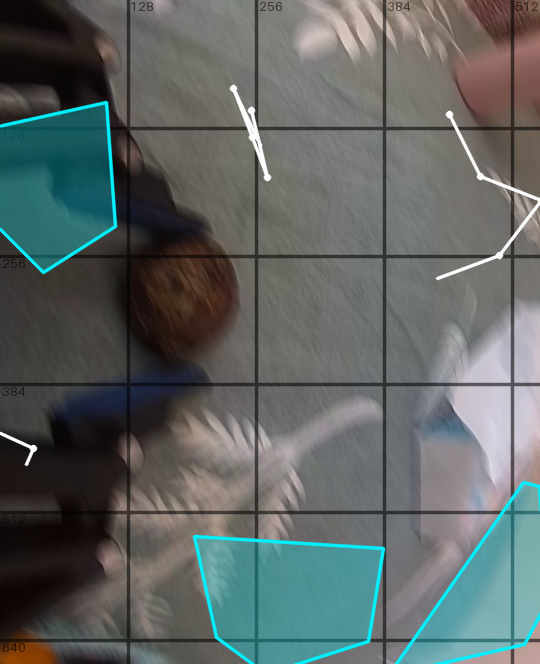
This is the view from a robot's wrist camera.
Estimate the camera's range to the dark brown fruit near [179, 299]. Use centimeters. 10.5 centimeters
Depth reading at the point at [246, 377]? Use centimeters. 14.3 centimeters
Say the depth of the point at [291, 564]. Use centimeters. 16.1 centimeters
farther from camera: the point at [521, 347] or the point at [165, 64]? the point at [521, 347]
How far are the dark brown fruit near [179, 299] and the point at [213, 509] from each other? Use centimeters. 9.0 centimeters
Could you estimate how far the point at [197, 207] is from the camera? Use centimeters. 12.8 centimeters
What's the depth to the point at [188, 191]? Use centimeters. 12.6 centimeters
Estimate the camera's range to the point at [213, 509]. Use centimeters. 13.7 centimeters
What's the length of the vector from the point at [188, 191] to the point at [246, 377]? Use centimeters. 7.5 centimeters
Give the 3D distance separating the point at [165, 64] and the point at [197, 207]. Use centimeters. 6.4 centimeters
